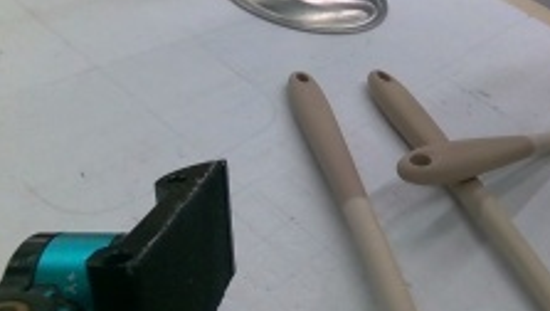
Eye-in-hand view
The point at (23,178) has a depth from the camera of 270 mm.
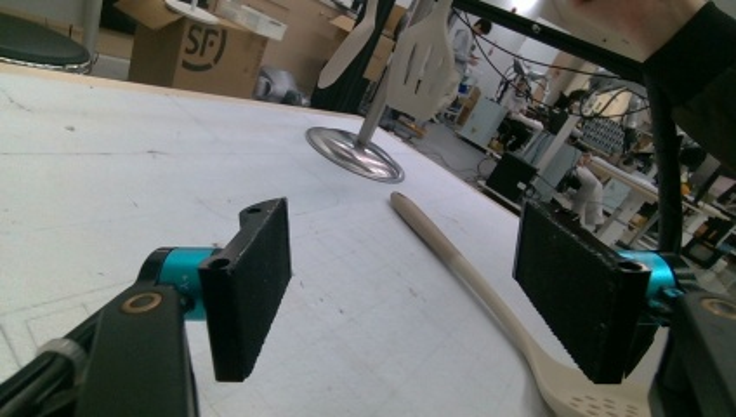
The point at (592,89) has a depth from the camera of 3160 mm.
